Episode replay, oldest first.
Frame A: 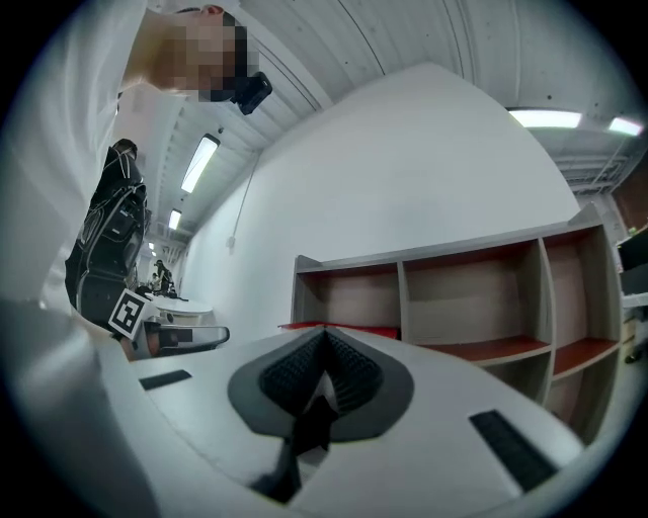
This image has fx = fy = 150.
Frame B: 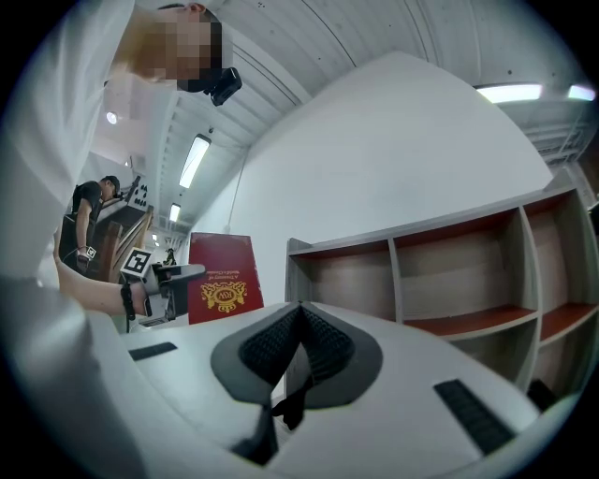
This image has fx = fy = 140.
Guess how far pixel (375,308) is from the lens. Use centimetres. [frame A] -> 43.7
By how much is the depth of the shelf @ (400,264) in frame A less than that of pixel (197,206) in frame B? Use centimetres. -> 336.1
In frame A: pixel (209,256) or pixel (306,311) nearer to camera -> pixel (306,311)
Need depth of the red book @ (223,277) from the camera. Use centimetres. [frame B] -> 32.3
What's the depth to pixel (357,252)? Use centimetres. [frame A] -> 54.2
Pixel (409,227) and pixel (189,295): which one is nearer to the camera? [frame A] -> pixel (409,227)
